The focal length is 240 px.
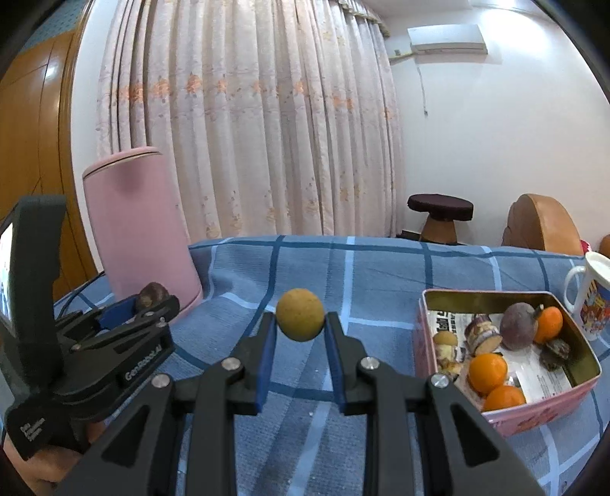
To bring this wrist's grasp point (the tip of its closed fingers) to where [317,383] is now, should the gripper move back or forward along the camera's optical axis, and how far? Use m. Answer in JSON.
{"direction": "forward", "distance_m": 0.053}

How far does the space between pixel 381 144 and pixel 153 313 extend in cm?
216.6

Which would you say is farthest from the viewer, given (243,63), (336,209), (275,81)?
(336,209)

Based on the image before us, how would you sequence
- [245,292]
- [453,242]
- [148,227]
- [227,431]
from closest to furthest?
[227,431] < [148,227] < [245,292] < [453,242]

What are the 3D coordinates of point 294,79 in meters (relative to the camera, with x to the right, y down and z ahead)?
(-0.015, -1.032, 1.038)

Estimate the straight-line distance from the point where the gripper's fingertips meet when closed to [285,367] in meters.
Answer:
0.099

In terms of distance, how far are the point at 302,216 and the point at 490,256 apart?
1.206 m

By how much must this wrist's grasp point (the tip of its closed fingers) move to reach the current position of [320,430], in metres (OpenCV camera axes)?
(0.016, 0.088, 0.010)

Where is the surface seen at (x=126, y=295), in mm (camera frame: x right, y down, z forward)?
(-221, 44, 240)

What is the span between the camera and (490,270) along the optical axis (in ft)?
0.761

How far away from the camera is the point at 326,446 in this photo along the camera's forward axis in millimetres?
126

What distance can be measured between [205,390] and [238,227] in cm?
113.2

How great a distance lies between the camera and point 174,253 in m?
0.272

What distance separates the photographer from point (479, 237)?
1.876 metres

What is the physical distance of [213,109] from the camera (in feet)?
2.894

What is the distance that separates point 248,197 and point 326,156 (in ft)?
1.936

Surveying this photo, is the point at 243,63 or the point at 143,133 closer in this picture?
the point at 143,133

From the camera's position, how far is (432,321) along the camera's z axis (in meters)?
0.223

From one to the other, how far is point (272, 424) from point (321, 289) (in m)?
0.181

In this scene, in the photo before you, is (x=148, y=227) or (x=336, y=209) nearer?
(x=148, y=227)

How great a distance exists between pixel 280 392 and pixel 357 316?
0.127 metres

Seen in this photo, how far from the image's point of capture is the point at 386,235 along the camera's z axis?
2.249 metres

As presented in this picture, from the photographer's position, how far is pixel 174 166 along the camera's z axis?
813mm

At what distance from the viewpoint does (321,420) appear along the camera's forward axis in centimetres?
14.7

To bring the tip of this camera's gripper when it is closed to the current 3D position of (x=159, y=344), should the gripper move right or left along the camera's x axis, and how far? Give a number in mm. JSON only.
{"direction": "left", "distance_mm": 79}

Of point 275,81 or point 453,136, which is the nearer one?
point 275,81

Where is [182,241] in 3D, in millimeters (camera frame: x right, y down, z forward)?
(-159, -27, 294)
